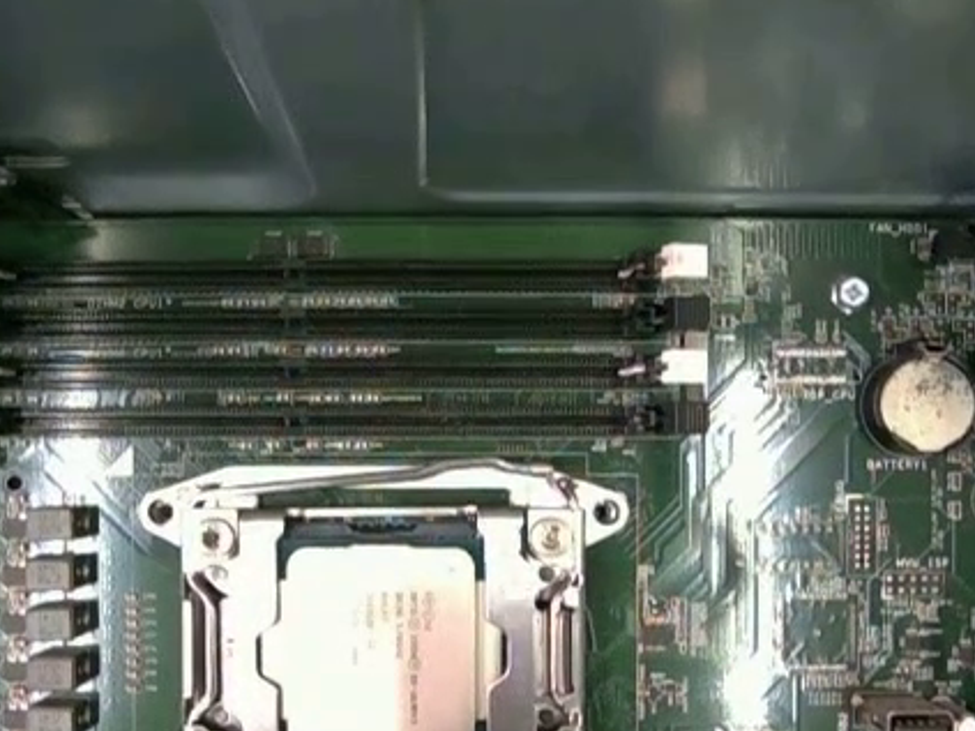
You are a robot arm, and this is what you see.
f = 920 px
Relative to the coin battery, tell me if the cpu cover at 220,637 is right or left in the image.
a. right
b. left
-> b.
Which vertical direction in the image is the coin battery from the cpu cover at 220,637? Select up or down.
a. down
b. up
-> b.
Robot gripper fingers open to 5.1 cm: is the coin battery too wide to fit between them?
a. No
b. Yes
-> a.
